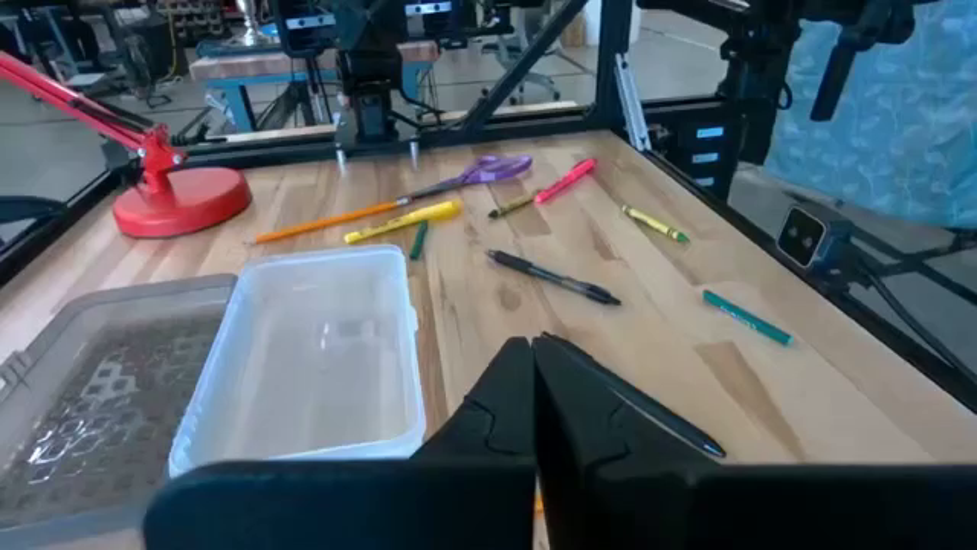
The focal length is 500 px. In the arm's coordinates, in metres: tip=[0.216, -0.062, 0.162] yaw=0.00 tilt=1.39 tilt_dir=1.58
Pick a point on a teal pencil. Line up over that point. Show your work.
Teal pencil: at (710, 297)
Going straight down, the gripper lands: below the image
Gap right in the image ≈ 0.160 m
Gap up in the image ≈ 0.257 m
Image right, in the arm's axes = (cos(yaw), sin(yaw)) = (cos(0.00), sin(0.00)) = (1.000, 0.000)
Image up, in the arm's axes = (-sin(yaw), cos(yaw)) = (0.000, 1.000)
Move = gap right × image right + gap up × image up = 0.160 × (1.000, 0.000) + 0.257 × (0.000, 1.000) = (0.160, 0.257) m
Goal = tip + move = (0.216, -0.062) + (0.160, 0.257) = (0.376, 0.195) m
Distance to move = √(0.160² + 0.257²) = 0.303 m
Lined up already (within 0.02 m)? 0.303 ≥ 0.02, so no
